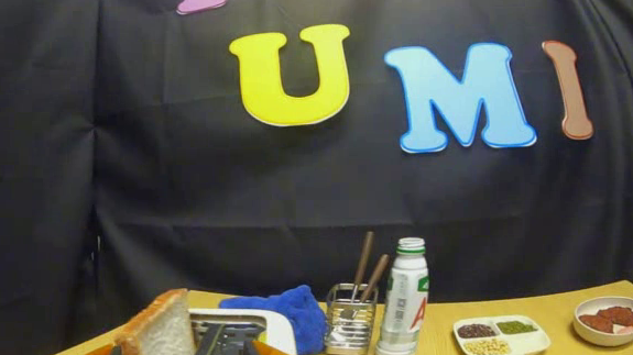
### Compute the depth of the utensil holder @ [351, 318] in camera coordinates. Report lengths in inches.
20.0

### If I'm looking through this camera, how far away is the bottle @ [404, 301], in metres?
0.456

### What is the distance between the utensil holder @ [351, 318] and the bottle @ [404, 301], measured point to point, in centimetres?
9.8

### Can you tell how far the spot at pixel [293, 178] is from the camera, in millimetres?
848

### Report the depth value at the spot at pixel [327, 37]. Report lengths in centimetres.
87.2

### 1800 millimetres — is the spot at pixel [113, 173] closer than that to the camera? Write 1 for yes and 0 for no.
1

